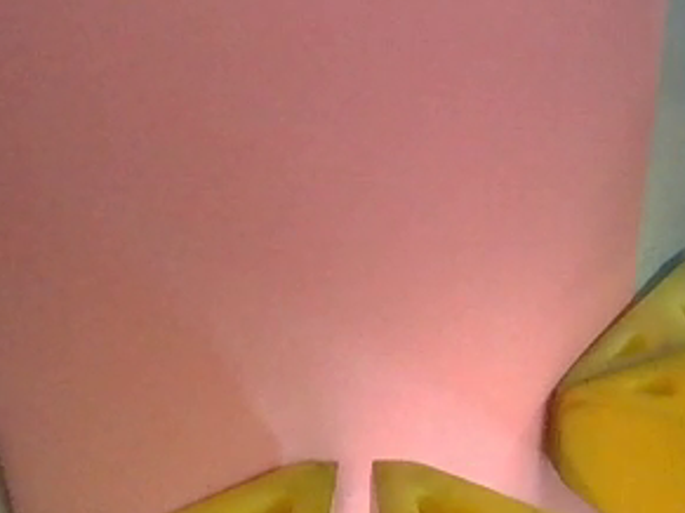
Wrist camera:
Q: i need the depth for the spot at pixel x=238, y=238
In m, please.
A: It's 0.082 m away.
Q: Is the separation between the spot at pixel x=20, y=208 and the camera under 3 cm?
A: No.
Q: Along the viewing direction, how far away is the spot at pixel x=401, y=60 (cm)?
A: Maybe 9.1 cm.
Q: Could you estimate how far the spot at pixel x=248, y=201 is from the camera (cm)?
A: It's about 8.1 cm away.
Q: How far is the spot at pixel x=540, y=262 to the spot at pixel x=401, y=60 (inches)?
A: About 1.7 in, straight-line.
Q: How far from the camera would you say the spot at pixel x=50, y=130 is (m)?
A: Approximately 0.065 m.
